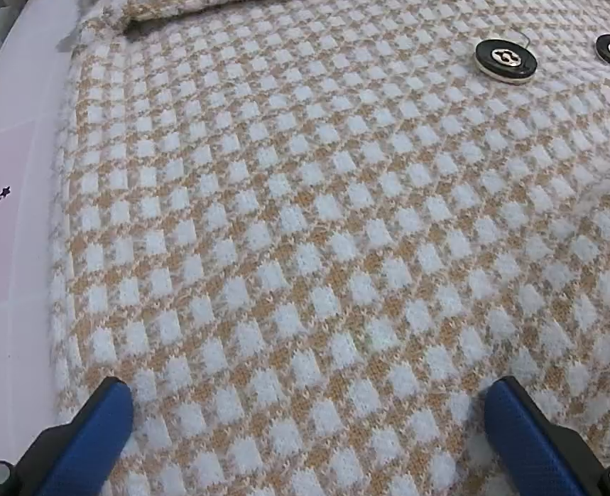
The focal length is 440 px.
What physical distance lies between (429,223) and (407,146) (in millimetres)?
31

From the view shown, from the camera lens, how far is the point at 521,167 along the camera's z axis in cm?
13.2

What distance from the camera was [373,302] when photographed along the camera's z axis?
11.6cm

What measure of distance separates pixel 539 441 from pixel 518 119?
11.4 centimetres

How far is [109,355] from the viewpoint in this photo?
11.0 centimetres

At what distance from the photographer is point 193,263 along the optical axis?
0.409 ft

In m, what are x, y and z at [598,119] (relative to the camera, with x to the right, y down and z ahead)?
(0.115, -0.052, 0.137)

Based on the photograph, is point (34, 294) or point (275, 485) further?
point (34, 294)

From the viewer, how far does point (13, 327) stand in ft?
0.413

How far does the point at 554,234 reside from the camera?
11.6cm

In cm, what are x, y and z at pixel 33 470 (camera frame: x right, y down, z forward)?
(-5.3, 4.3, 6.5)

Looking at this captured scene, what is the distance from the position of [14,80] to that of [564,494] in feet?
0.976

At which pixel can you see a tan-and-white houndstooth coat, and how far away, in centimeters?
[339,229], 12.7 centimeters

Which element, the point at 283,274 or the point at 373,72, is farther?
the point at 373,72

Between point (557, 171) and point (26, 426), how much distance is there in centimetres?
19.3

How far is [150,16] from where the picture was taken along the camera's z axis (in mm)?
188

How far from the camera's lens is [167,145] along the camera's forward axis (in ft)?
0.494
